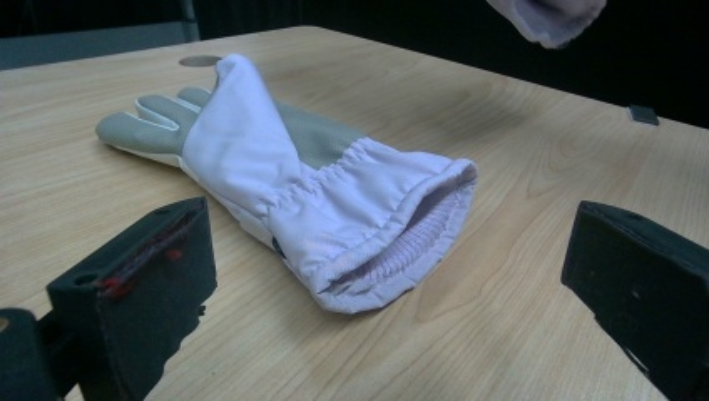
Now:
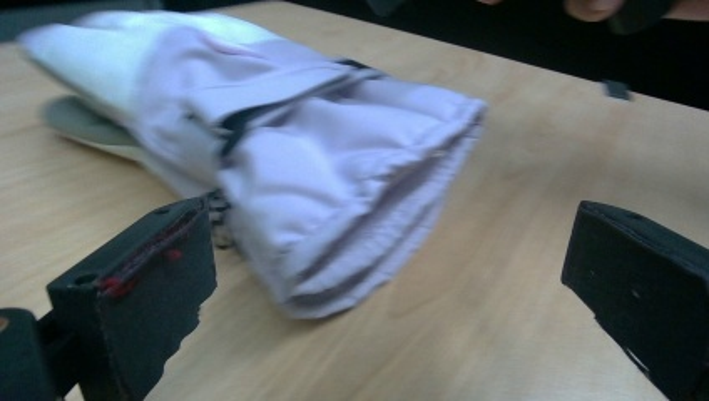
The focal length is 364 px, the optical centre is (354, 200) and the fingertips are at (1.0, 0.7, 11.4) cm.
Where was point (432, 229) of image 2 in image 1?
[456, 241]
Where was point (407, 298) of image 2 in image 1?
[431, 304]
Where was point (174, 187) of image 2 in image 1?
[215, 191]
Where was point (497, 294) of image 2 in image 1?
[519, 306]
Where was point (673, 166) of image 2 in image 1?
[702, 190]
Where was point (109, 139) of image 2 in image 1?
[152, 148]
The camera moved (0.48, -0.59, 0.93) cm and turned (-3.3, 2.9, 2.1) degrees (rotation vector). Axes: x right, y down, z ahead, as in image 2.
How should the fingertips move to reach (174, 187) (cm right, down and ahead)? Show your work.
In image 1: (215, 191)
Lens distortion: small
Without the rotation = (215, 191) rotated by (3.3, -2.9, -2.1) degrees = (192, 175)
Disparity in x = 192 - 174 = 18 px
Pixels from centre = 192 - 354 = -162 px
Depth = (focal length * move right - pixels from centre * move ahead) / disparity = (364 * 0.48 - (-162) * 0.93) / 18 = (174.72 - (-150.66)) / 18 = 325.38 / 18 = 18.1 cm
Right of the camera = (x - centre x) * depth / focal length = (174 - 354) * 18.1 / 364 = -9.0 cm
Down from the camera = (y - centre y) * depth / focal length = (187 - 200) * 18.1 / 364 = -0.6 cm
Offset = (right, down, depth) - fingertips = (-9.0, -0.6, 18.1) - (1.0, 0.7, 11.4) = (-10.0, -1.3, 6.7) cm
Between the fingers? no
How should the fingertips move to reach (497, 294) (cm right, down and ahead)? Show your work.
In image 1: (519, 306)
Lens distortion: small
Without the rotation = (519, 306) rotated by (3.3, -2.9, -2.1) degrees = (498, 276)
Disparity in y = 276 - 294 = -18 px
Pixels from centre = 276 - 200 = 76 px
Depth = (focal length * move down - pixels from centre * move ahead) / disparity = (364 * (-0.59) - 76 * 0.93) / (-18) = (-214.76 - 70.68) / (-18) = -285.44 / (-18) = 15.9 cm
Right of the camera = (x - centre x) * depth / focal length = (497 - 354) * 15.9 / 364 = 6.2 cm
Down from the camera = (y - centre y) * depth / focal length = (294 - 200) * 15.9 / 364 = 4.1 cm
Offset = (right, down, depth) - fingertips = (6.2, 4.1, 15.9) - (1.0, 0.7, 11.4) = (5.2, 3.4, 4.5) cm
Between the fingers? no
